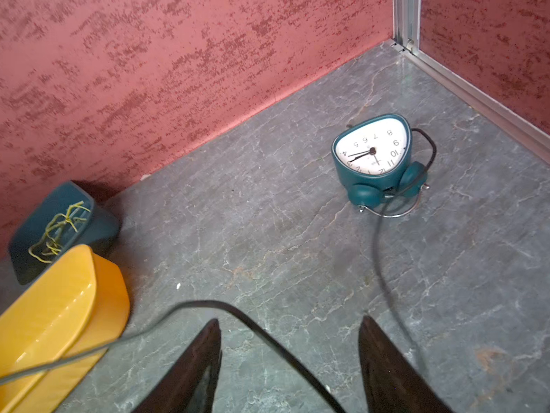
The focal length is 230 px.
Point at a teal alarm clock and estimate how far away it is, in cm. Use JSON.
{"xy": [372, 148], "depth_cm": 26.0}
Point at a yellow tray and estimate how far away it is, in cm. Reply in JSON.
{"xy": [70, 312], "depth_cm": 38.4}
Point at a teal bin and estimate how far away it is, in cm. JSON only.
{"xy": [95, 233], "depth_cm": 41.1}
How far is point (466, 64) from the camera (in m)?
0.364
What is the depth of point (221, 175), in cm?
42.3
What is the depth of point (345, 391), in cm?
20.2
